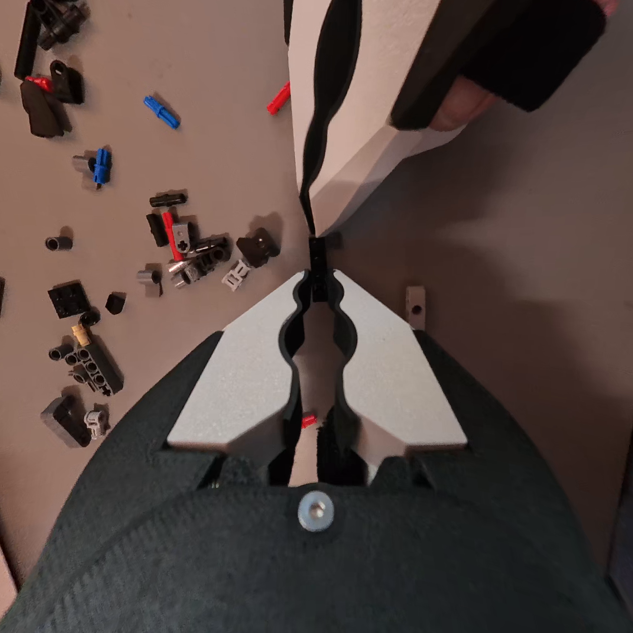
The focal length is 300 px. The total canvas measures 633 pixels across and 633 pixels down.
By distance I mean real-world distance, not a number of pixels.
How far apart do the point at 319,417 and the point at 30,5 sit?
0.764ft

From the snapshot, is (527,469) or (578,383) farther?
(578,383)

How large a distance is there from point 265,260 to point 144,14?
0.393 feet

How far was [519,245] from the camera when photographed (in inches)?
5.74

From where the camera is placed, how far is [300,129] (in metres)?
0.107

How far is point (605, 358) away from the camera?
0.158 m

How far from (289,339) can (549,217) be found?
0.460ft

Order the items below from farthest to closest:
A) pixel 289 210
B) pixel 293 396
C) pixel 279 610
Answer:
pixel 289 210 → pixel 293 396 → pixel 279 610

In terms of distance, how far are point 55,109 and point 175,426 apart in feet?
0.558

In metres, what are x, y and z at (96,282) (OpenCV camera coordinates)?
(-0.118, -0.019, 0.160)

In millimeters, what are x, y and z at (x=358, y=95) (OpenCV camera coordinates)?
(12, -62, 81)

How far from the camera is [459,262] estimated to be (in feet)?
0.489

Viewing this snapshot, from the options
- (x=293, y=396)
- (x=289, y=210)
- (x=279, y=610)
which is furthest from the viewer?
(x=289, y=210)

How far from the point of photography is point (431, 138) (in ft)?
0.346

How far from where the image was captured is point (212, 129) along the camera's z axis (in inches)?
5.46

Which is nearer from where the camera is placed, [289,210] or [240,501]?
[240,501]

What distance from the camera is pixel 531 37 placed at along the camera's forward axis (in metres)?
0.067

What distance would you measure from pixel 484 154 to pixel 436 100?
0.083 meters

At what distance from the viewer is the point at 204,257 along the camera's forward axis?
147mm

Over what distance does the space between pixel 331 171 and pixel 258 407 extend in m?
0.078

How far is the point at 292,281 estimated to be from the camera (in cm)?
12.0

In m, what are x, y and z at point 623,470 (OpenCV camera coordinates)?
(0.175, 0.087, 0.174)
